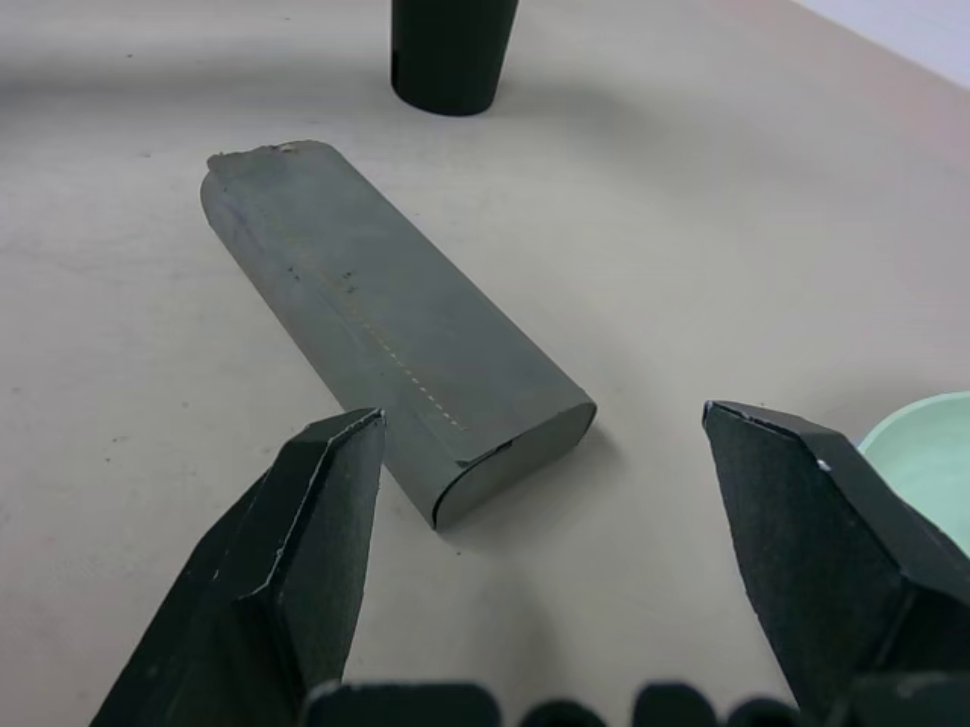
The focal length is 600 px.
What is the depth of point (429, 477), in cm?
13.6
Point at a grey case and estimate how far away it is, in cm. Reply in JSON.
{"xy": [388, 321], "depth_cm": 15.8}
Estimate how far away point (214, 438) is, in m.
0.159
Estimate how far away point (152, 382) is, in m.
0.168
